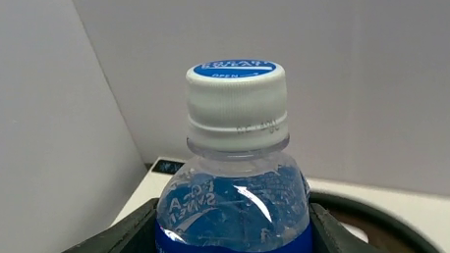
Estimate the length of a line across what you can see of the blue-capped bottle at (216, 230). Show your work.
Real size ≈ 4.8 cm
Endpoints: (156, 234), (309, 226)
Size in the image = √((309 − 156)² + (234 − 226)²) = 153 px
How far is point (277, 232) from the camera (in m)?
0.112
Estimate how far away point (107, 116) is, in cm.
61.7
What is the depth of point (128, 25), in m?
0.522
